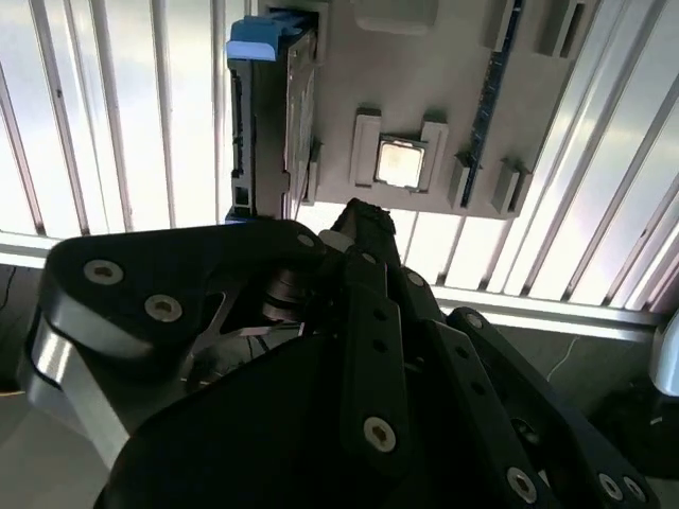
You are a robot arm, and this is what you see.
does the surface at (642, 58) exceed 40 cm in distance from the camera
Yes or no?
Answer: no
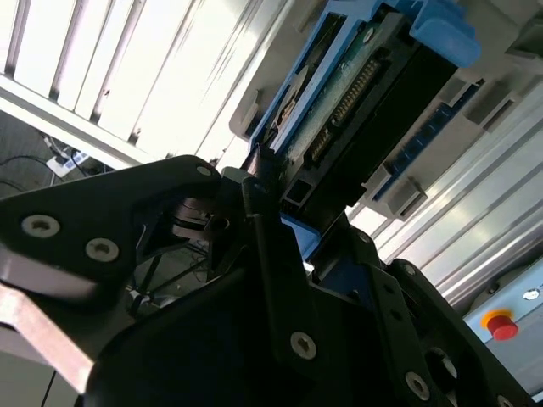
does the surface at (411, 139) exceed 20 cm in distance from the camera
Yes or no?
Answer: yes
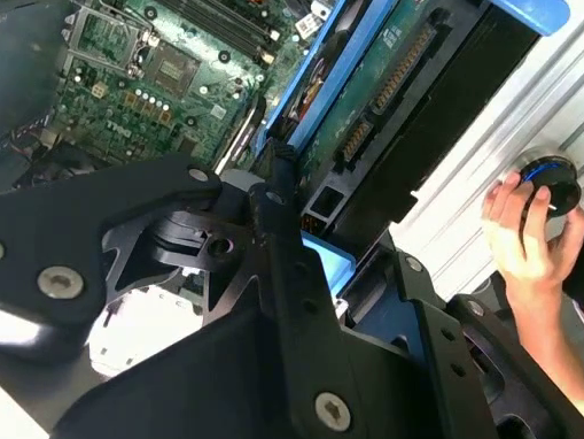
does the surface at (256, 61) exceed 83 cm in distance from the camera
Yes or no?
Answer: no
